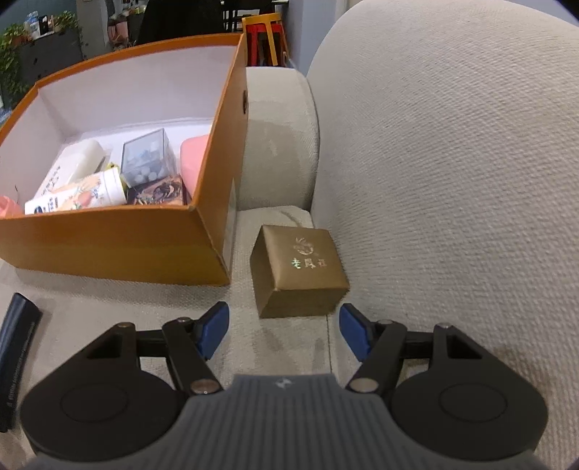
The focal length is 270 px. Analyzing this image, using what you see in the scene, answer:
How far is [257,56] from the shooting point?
174.4 cm

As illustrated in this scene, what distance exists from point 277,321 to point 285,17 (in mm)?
2447

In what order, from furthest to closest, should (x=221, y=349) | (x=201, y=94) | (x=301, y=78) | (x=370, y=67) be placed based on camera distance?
(x=301, y=78) → (x=201, y=94) → (x=370, y=67) → (x=221, y=349)

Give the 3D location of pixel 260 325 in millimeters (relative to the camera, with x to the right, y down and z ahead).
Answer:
(-20, 60, 194)

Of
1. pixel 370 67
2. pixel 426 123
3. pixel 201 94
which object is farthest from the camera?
pixel 201 94

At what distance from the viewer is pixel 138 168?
213mm

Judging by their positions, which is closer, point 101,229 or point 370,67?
point 101,229

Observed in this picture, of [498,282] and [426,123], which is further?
[426,123]

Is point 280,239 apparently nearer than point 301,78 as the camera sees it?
Yes

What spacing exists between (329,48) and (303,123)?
0.135m

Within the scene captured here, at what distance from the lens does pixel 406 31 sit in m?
0.159

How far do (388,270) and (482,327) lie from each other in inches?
2.82

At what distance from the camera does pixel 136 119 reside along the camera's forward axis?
283 mm

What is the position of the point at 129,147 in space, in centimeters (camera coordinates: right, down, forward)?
(-15.3, -9.4, 21.9)

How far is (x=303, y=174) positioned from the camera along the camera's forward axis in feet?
1.028

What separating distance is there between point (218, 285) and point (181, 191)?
0.293ft

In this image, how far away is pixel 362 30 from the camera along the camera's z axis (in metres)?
0.226

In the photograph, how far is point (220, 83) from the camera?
0.829 ft

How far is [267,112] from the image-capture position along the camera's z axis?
31.5cm

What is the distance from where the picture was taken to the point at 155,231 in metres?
0.129

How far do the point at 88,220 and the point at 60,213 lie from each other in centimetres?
1.9

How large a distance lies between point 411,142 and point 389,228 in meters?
0.056

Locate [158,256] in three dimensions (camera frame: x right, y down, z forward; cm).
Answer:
(-8.1, 0.8, 15.7)
